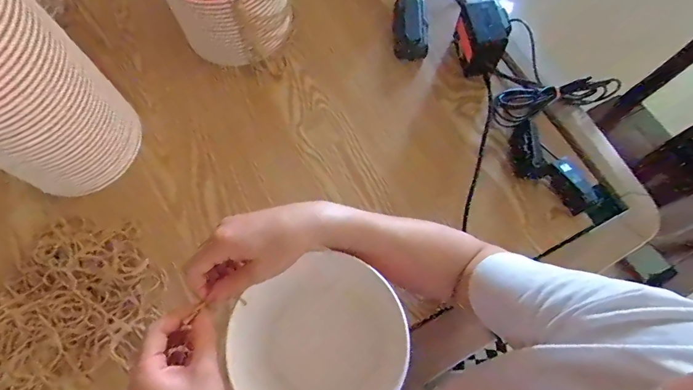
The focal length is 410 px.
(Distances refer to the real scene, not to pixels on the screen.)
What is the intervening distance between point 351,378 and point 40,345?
350 millimetres

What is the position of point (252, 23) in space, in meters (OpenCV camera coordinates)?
(-0.125, -0.227, 0.546)

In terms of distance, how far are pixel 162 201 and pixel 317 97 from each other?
10.17 inches

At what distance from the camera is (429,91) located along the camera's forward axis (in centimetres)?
60.3

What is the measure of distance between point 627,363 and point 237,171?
0.47m

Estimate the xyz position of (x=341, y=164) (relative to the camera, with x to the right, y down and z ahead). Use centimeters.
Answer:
(-0.7, -4.2, 56.4)

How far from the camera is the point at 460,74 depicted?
59.6cm

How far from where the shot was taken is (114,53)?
0.63m

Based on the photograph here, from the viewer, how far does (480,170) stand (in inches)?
21.67

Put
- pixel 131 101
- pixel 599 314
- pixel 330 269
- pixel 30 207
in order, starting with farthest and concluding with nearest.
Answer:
pixel 131 101
pixel 30 207
pixel 330 269
pixel 599 314

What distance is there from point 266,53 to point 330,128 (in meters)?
0.15

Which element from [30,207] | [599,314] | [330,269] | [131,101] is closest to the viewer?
[599,314]

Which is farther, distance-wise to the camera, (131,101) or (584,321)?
(131,101)

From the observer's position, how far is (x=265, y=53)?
23.78 inches

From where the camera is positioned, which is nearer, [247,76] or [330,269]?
[330,269]

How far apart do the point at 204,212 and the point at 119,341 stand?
17.7 cm

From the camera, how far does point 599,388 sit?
25.6cm

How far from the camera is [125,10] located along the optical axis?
0.66 m

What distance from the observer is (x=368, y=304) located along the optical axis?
1.553 ft

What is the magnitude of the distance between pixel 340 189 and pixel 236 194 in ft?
0.46

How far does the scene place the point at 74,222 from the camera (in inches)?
20.68

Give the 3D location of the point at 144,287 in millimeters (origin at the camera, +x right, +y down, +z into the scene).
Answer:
(-245, 113, 501)

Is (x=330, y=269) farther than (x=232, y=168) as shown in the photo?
No
